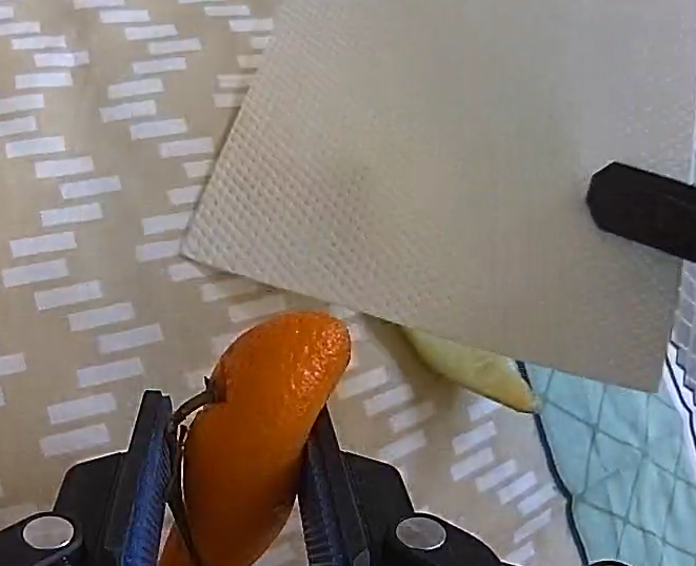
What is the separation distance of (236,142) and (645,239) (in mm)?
111

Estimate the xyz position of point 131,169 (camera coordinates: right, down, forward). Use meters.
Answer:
(-0.055, -0.029, 0.158)

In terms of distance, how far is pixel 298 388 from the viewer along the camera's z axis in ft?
0.35

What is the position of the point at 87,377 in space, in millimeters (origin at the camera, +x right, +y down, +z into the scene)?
(-58, 22, 138)

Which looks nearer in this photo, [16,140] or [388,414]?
[16,140]

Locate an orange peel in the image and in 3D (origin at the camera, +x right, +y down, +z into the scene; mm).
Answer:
(262,422), at (-13, 23, 103)

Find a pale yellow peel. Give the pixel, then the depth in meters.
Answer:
(473, 374), 0.180 meters

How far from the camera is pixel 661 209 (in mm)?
141

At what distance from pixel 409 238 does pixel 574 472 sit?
0.10 m

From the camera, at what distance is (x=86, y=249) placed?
0.15m

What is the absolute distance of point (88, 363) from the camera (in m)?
0.14

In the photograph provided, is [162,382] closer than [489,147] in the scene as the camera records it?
Yes

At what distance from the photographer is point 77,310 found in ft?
0.46

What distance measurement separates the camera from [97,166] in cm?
15.4

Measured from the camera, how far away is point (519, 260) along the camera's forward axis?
16.0 cm

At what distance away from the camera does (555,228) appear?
0.16 m

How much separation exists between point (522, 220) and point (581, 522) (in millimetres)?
101

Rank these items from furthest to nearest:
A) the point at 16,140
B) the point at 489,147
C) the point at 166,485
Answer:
the point at 489,147 > the point at 16,140 > the point at 166,485

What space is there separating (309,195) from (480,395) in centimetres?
7.6
